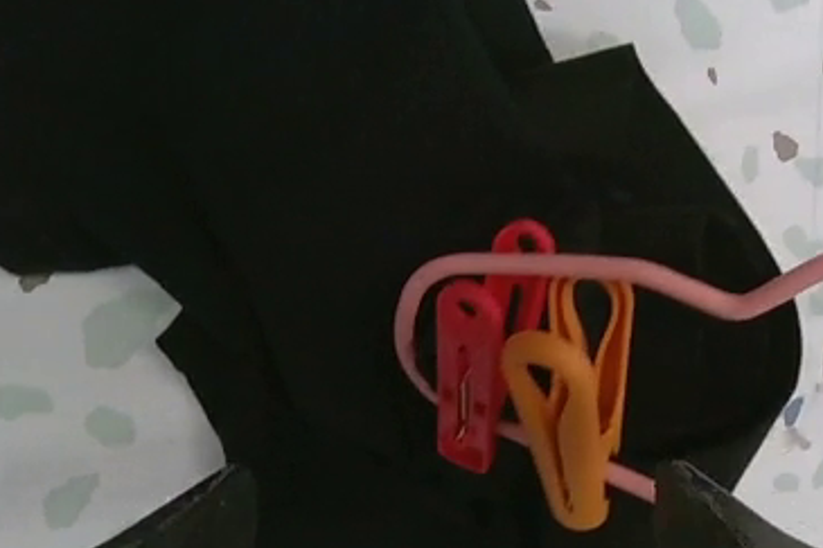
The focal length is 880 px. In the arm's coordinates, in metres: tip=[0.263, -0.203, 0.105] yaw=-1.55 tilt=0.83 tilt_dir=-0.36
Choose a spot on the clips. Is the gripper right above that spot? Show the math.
Clips: at (553, 413)
Spot straight below the gripper: (357, 413)
Offset right in the image ~ 0.025 m
Offset up in the image ~ 0.008 m
Image right, in the arm's axes = (cos(yaw), sin(yaw)) = (cos(-1.55), sin(-1.55)) = (0.021, -1.000)
Image up, in the arm's axes = (-sin(yaw), cos(yaw)) = (1.000, 0.021)
Move = offset right * image right + offset up * image up = 0.025 * (0.021, -1.000) + 0.008 * (1.000, 0.021) = (0.009, -0.025) m
New position = tip + move = (0.263, -0.203) + (0.009, -0.025) = (0.272, -0.228) m
Distance to move = sqrt(0.009**2 + (-0.025)**2) = 0.027 m
Lined up (within 0.02 m)? 0.027 >= 0.02, so no
